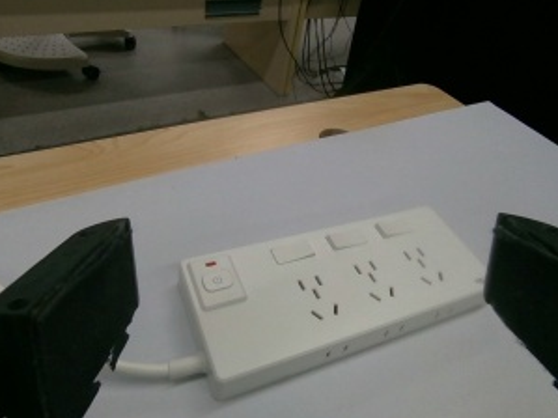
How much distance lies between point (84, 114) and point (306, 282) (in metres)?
1.486

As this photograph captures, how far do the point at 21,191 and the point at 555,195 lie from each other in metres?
0.521

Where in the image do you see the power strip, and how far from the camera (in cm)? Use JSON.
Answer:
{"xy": [331, 295], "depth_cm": 26.2}

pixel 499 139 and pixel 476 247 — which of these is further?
pixel 499 139

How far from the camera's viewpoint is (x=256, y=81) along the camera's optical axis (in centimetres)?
188.1

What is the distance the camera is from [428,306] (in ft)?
0.882

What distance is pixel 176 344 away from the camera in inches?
9.76

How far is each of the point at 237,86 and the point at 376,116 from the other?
54.59 inches

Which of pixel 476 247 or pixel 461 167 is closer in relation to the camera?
pixel 476 247

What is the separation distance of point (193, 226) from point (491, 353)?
234 mm

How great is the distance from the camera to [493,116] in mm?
542

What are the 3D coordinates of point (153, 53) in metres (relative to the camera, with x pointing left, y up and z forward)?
(0.601, 0.749, 1.929)

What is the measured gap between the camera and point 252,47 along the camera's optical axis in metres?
1.917

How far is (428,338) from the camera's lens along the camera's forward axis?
279 millimetres

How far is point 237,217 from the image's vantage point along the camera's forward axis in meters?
0.334

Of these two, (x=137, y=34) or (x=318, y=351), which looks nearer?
(x=318, y=351)

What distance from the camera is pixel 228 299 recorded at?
0.244 metres

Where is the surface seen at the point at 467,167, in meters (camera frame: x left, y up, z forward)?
(-0.205, 0.046, 0.444)
